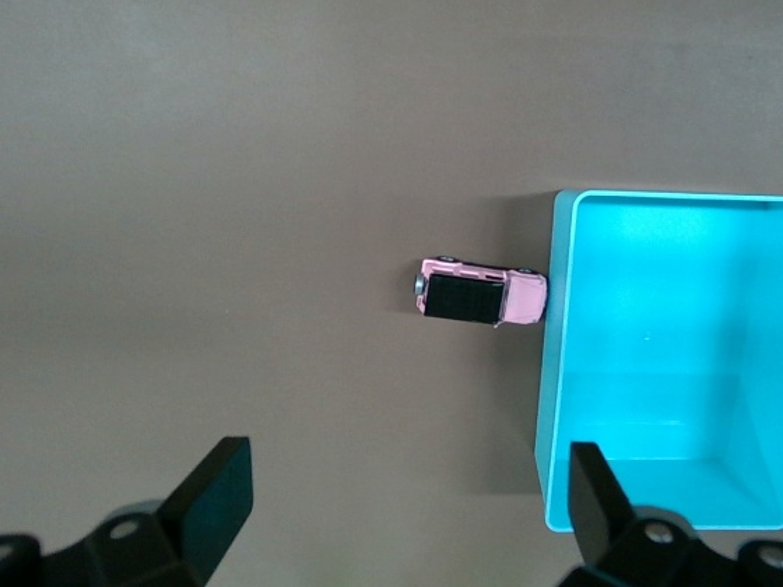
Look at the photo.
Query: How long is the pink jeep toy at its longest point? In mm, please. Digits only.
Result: 128
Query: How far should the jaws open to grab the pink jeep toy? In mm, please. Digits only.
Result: 52
